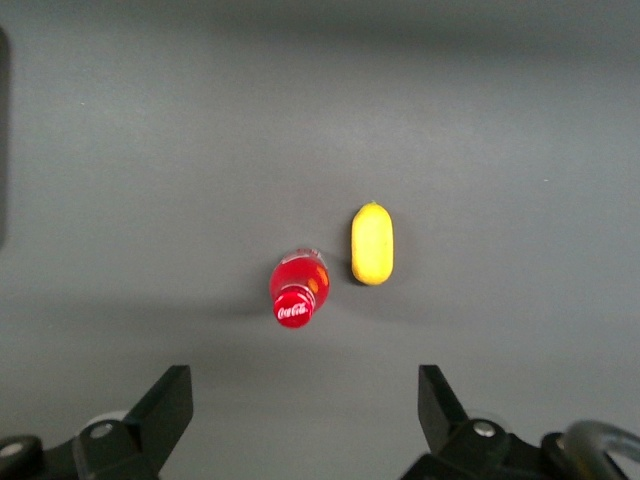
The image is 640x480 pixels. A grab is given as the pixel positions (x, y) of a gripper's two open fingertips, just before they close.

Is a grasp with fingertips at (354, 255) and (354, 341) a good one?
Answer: No

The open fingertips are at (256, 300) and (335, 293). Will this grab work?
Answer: Yes

